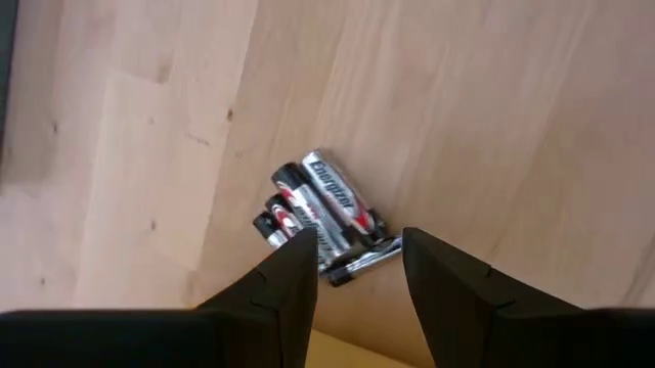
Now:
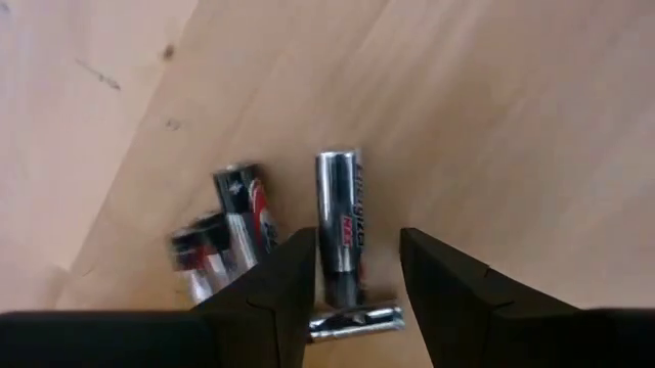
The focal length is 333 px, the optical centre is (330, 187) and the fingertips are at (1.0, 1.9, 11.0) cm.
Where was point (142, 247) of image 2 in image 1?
[235, 240]
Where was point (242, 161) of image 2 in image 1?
[281, 165]
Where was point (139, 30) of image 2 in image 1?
[213, 107]
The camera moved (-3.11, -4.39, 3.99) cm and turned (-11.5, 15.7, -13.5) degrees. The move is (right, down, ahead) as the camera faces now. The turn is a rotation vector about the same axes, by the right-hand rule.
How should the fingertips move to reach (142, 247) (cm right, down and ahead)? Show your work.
Same point in image 1: (235, 240)
Lens distortion: small
Without the rotation = (235, 240) rotated by (11.5, -15.7, 13.5) degrees = (123, 137)
Disparity in y = 137 - 247 = -110 px
Pixels from centre = 137 - 187 = -50 px
Depth = (focal length · move down - pixels from centre · move ahead) / disparity = (333 · (-4.39) - (-50) · 3.99) / (-110) = (-1461.87 - (-199.5)) / (-110) = -1262.37 / (-110) = 11.5 cm
Right of the camera = (x - centre x) · depth / focal length = (142 - 330) · 11.5 / 333 = -6.5 cm
Down from the camera = (y - centre y) · depth / focal length = (247 - 187) · 11.5 / 333 = 2.1 cm
From the fingertips = (right, down, depth) - fingertips = (-6.5, 2.1, 11.5) - (1.0, 1.9, 11.0) = (-7.5, 0.2, 0.5) cm
Would closing now pinch that exact spot? no
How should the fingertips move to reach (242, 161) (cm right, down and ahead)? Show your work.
Same point in image 1: (281, 165)
Lens distortion: small
Without the rotation = (281, 165) rotated by (11.5, -15.7, 13.5) degrees = (194, 67)
Disparity in y = 67 - 161 = -94 px
Pixels from centre = 67 - 187 = -120 px
Depth = (focal length · move down - pixels from centre · move ahead) / disparity = (333 · (-4.39) - (-120) · 3.99) / (-94) = (-1461.87 - (-478.8)) / (-94) = -983.07 / (-94) = 10.5 cm
Right of the camera = (x - centre x) · depth / focal length = (242 - 330) · 10.5 / 333 = -2.8 cm
Down from the camera = (y - centre y) · depth / focal length = (161 - 187) · 10.5 / 333 = -0.8 cm
From the fingertips = (right, down, depth) - fingertips = (-2.8, -0.8, 10.5) - (1.0, 1.9, 11.0) = (-3.8, -2.7, -0.5) cm
Would closing now pinch that exact spot? no
